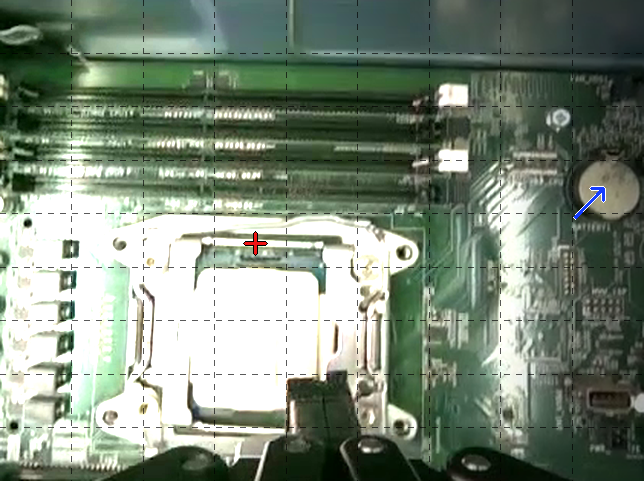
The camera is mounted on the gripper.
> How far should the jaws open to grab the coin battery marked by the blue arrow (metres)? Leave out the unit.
0.024
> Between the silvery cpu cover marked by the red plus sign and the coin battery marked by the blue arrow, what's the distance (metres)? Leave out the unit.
0.114
